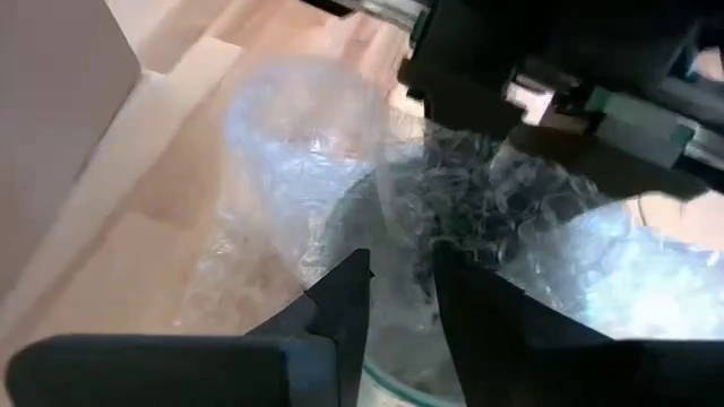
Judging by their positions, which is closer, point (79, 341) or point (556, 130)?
point (79, 341)

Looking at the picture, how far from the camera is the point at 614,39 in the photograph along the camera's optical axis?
0.256ft

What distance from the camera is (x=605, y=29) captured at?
0.255ft

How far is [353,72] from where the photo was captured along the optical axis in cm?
27.8

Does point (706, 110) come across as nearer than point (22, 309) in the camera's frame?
Yes

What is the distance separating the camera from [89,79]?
0.221 m

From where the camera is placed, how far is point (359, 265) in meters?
0.093

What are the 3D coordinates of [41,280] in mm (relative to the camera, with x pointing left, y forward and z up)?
(170, 190, -39)

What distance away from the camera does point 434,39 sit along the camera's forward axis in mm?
89

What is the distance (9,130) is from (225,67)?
134mm

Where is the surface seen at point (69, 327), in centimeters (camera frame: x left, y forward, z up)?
(14.8, 18.2, -6.1)

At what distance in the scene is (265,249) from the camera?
0.208 metres

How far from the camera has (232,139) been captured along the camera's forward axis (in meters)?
0.238

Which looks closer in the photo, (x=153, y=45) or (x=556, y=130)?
(x=556, y=130)

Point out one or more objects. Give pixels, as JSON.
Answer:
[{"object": "wrap", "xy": [402, 244]}]

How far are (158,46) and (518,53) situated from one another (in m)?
0.282

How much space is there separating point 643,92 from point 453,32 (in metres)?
0.045

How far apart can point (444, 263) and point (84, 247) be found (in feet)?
0.674
